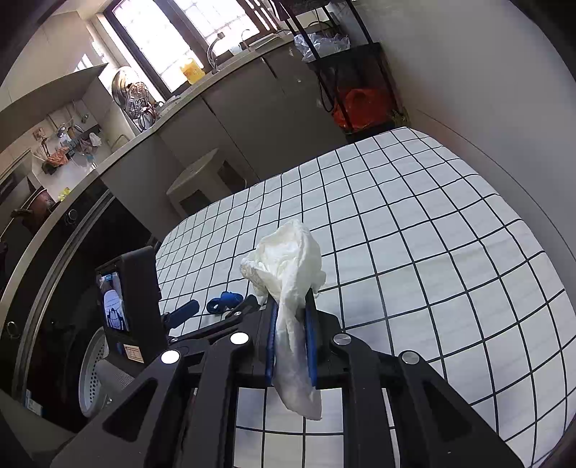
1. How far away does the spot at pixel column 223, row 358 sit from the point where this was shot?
2.6 in
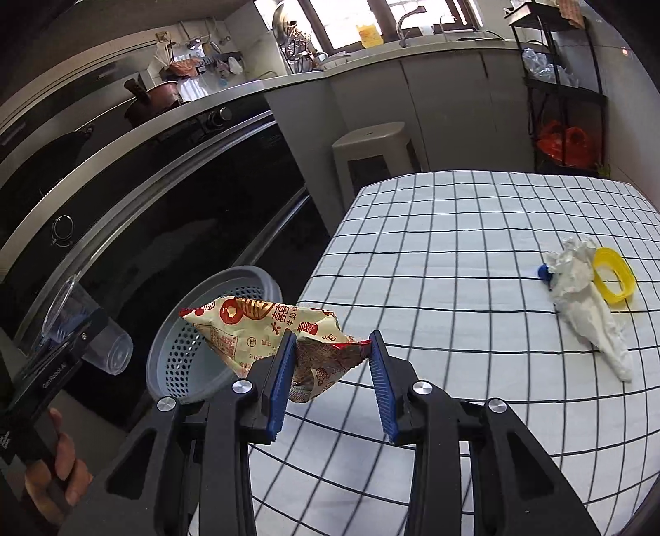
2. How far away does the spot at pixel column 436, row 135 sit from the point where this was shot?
36.5 in
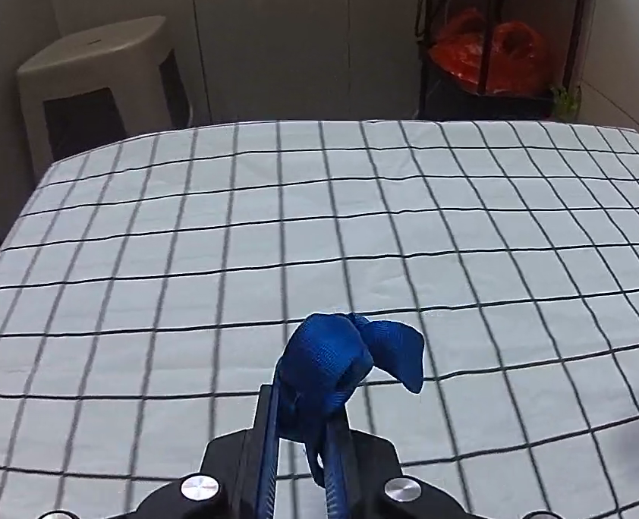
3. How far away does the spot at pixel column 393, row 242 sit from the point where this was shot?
12.3 in
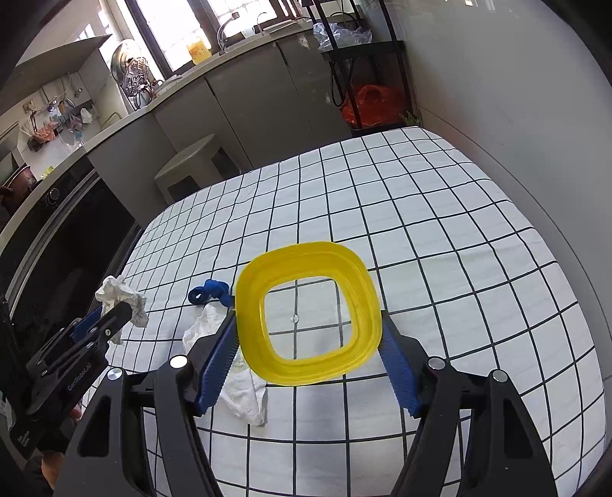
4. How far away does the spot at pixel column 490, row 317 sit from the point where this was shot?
5.5 in
